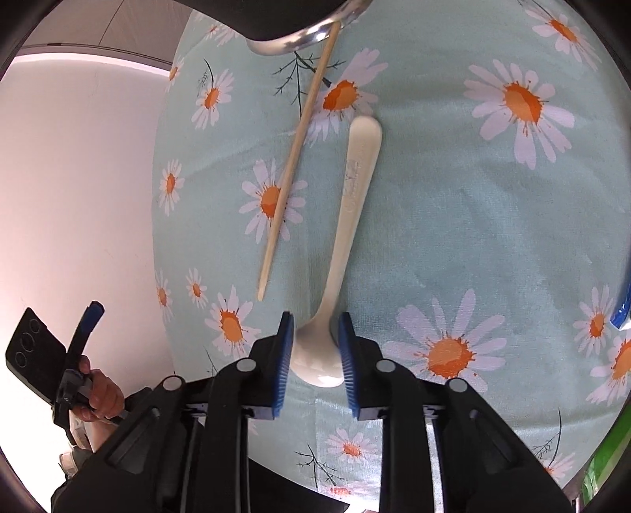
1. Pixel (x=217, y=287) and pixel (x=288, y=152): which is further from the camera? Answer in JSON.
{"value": "pixel (x=217, y=287)"}
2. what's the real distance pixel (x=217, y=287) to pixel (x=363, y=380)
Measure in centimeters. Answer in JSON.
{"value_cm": 14.8}
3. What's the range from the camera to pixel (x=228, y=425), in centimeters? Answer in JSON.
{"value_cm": 5.2}
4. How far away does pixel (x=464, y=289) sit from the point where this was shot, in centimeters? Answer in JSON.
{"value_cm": 9.5}
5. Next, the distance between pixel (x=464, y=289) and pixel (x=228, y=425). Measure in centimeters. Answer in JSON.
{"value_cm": 10.6}
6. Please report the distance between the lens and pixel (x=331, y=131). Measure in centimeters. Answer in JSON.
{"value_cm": 11.9}
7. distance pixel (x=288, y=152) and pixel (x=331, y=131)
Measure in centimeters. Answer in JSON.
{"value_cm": 3.1}
